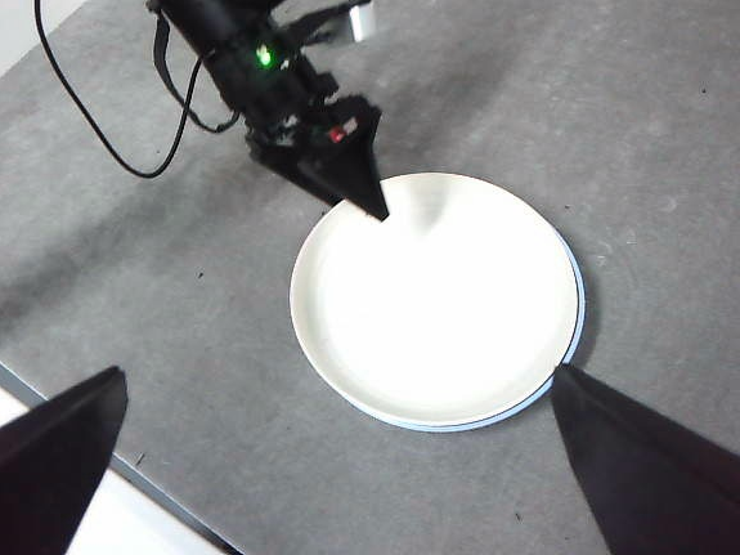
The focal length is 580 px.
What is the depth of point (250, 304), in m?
0.481
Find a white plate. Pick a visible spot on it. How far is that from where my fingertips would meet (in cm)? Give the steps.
Where the fingertips would meet: pixel (343, 383), depth: about 12.3 cm
White plate: pixel (438, 313), depth: about 43.4 cm
Forward = object depth - fingertip depth = 43.4 - 12.3 = 31.1 cm
Right of the fingertips: about 7.4 cm
Down from the fingertips: about 2.2 cm
Distance = sqrt(forward^2 + right^2 + down^2) = sqrt(31.1^2 + 7.4^2 + 2.2^2) = 32.0 cm
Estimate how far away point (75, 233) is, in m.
0.577
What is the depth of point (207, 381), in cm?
45.3
